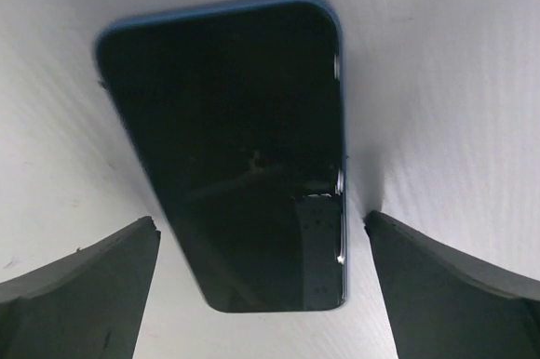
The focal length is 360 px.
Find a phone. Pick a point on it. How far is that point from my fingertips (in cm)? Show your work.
Where the fingertips would meet: at (263, 221), depth ≈ 14.9 cm
Phone: at (224, 90), depth ≈ 11.5 cm
Ahead = object depth − fingertip depth = 11.5 − 14.9 = -3.4 cm
Right of the fingertips ≈ -1.2 cm
Down from the fingertips ≈ -4.6 cm
Distance = √(ahead² + right² + down²) = √((-3.4)² + (-1.2)² + (-4.6)²) = 5.8 cm
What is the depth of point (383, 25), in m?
0.107
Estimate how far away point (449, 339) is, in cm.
8.5
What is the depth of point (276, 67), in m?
0.110
